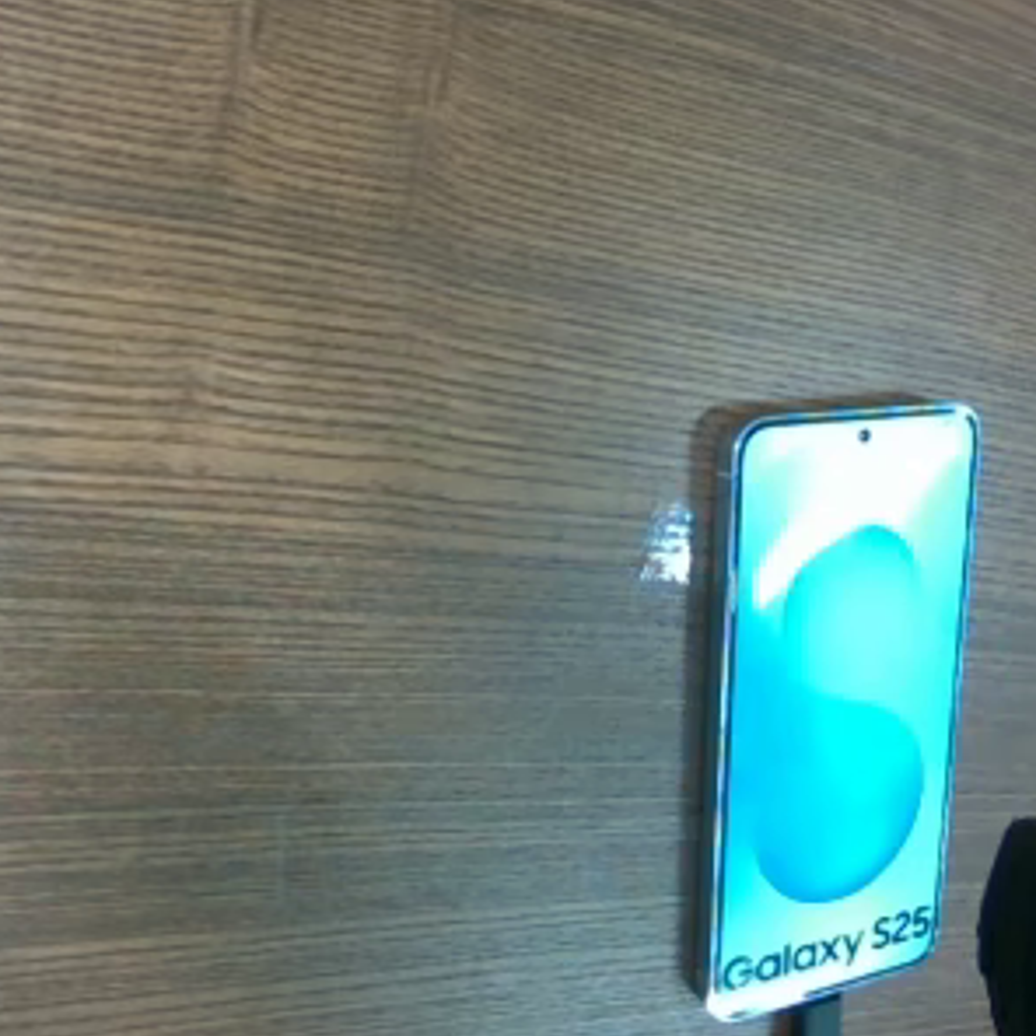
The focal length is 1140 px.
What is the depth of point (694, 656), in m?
0.257
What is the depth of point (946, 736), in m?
0.280
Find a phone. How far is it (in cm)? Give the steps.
Location: (845, 509)
Edge pixels: (824, 993), (851, 409)
Span in the image = √((851 - 824)² + (993 - 409)²) = 585 px
Real span ≈ 14.5 cm
Distance = focal length · real span / span in the image = 1140 · 14.5 / 585 = 28.3 cm
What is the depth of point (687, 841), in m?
0.265
